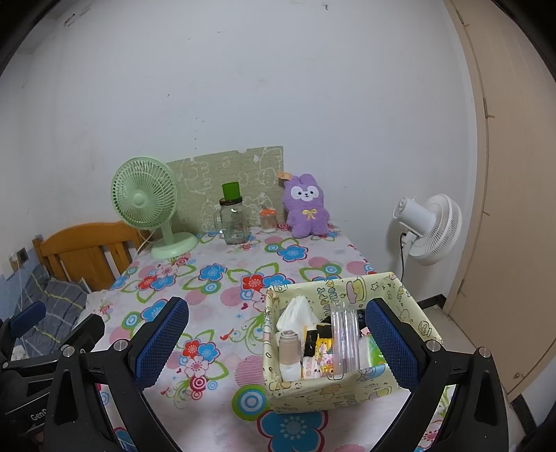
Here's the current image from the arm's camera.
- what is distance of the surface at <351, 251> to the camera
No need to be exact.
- 557 millimetres.
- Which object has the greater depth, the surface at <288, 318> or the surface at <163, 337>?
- The surface at <288, 318>.
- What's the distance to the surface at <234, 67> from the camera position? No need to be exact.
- 551 millimetres.
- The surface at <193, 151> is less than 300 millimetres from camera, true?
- Nope.
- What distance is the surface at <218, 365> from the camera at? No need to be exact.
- 274 millimetres.
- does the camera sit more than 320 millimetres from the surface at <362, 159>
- Yep.
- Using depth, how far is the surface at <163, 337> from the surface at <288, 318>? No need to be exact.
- 191 millimetres.
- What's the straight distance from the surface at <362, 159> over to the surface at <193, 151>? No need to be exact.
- 614 millimetres.
